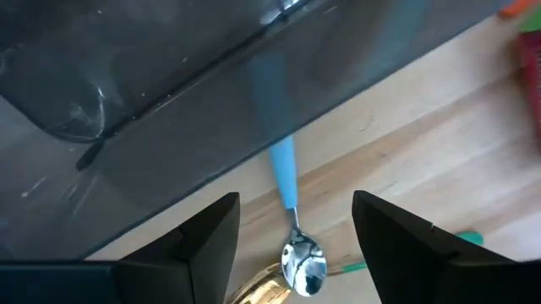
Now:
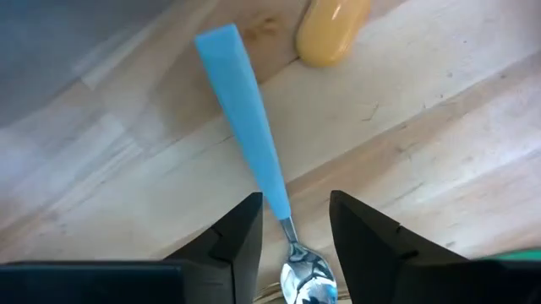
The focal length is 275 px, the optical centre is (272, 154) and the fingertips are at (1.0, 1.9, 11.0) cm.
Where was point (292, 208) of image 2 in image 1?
[298, 199]
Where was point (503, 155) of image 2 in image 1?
[453, 161]
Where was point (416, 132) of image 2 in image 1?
[395, 142]
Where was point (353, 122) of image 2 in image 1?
[352, 132]
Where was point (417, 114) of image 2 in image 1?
[398, 128]
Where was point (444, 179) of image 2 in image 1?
[413, 177]
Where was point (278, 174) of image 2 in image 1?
[292, 171]
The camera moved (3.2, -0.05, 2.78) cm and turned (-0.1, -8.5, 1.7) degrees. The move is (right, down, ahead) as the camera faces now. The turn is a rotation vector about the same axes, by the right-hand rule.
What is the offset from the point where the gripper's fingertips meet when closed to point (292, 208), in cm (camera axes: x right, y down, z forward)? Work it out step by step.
Match in image 1: (298, 199)
Lens distortion: small
With the camera's turn undone = (298, 199) rotated by (0.1, 8.5, -1.7) degrees = (341, 198)
Shift in x = 341 - 292 = 49 px
Pixels from centre = 341 - 272 = 69 px
Depth = (focal length × move right - pixels from centre × move ahead) / shift = (275 × 3.2 - 69 × 2.78) / 49 = (880 - 191.82) / 49 = 688.18 / 49 = 14.0 cm
Right of the camera = (x - centre x) × depth / focal length = (292 - 272) × 14.0 / 275 = 1.0 cm
Down from the camera = (y - centre y) × depth / focal length = (208 - 154) × 14.0 / 275 = 2.7 cm
From the fingertips = (right, down, depth) - fingertips = (1.0, 2.7, 14.0) - (1.0, 1.9, 11.0) = (0.0, 0.8, 3.0) cm
Would the fingertips close on that exact spot? no
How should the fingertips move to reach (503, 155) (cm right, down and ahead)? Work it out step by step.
Match in image 1: (453, 161)
Lens distortion: small
With the camera's turn undone = (453, 161) rotated by (0.1, 8.5, -1.7) degrees = (518, 155)
Shift in x = 518 - 503 = 15 px
Pixels from centre = 518 - 272 = 246 px
Depth = (focal length × move right - pixels from centre × move ahead) / shift = (275 × 3.2 - 246 × 2.78) / 15 = (880 - 683.88) / 15 = 196.12 / 15 = 13.1 cm
Right of the camera ≈ 11.2 cm
Down from the camera ≈ 0.1 cm
From the fingertips = (right, down, depth) - fingertips = (11.2, 0.1, 13.1) - (1.0, 1.9, 11.0) = (10.2, -1.8, 2.1) cm
Would the fingertips close on that exact spot? no
